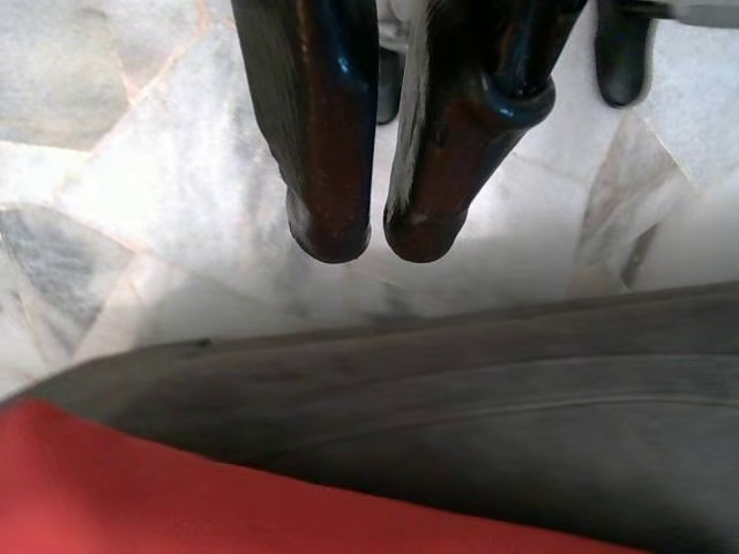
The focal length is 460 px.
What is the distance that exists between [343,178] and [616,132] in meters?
0.697

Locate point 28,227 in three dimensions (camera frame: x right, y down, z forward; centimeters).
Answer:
(-48.2, -6.3, 63.6)

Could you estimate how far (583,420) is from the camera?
0.281 m

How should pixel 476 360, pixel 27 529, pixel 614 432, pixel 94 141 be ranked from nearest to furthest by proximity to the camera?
pixel 27 529, pixel 614 432, pixel 476 360, pixel 94 141

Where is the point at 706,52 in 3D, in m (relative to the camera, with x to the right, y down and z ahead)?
(0.462, -0.305, 0.627)

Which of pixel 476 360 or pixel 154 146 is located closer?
pixel 476 360

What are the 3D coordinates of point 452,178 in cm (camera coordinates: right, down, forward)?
(1.2, -1.4, 6.9)

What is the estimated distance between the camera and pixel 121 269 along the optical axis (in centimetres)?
65.3

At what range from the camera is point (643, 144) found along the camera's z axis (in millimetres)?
649

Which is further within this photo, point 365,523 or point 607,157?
point 607,157

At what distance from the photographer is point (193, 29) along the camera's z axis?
591 mm

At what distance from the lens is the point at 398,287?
67.1 cm

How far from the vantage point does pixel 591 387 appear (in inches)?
11.58

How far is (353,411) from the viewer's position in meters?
0.290

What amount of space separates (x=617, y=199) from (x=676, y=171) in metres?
0.094

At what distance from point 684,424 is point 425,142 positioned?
302 mm

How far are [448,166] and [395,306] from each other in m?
0.612

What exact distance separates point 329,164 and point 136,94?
2.156 feet

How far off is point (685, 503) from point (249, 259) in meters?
0.551

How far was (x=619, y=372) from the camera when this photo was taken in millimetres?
301

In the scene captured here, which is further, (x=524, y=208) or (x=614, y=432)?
(x=524, y=208)

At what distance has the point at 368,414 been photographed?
0.940ft

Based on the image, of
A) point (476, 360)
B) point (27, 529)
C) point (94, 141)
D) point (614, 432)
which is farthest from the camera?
point (94, 141)
